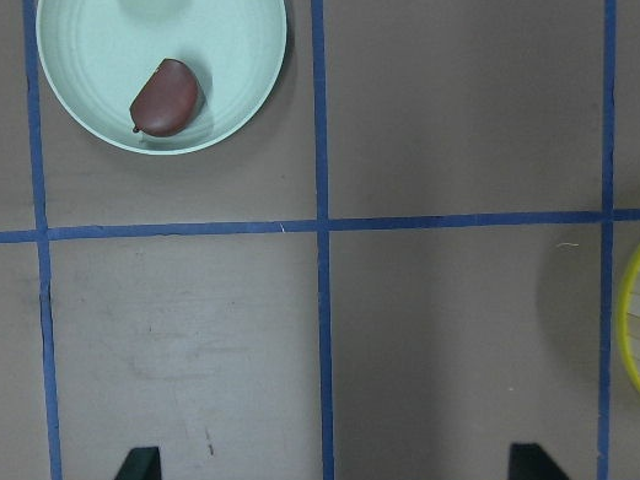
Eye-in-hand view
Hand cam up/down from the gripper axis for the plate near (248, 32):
up
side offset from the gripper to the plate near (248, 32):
left: 2 inches
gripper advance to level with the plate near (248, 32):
13 inches
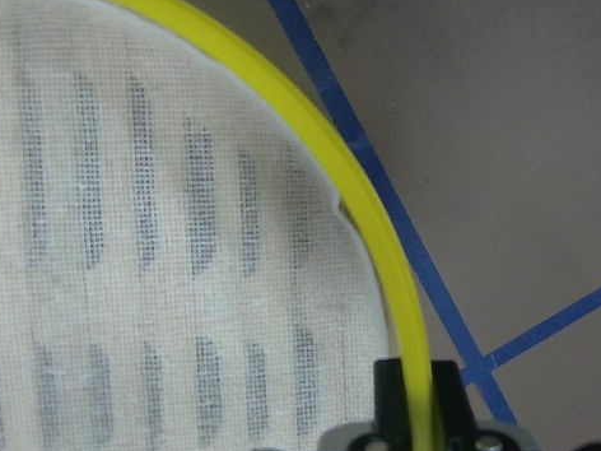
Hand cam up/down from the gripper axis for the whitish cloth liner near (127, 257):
up
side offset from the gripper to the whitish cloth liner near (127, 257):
left: 3 inches
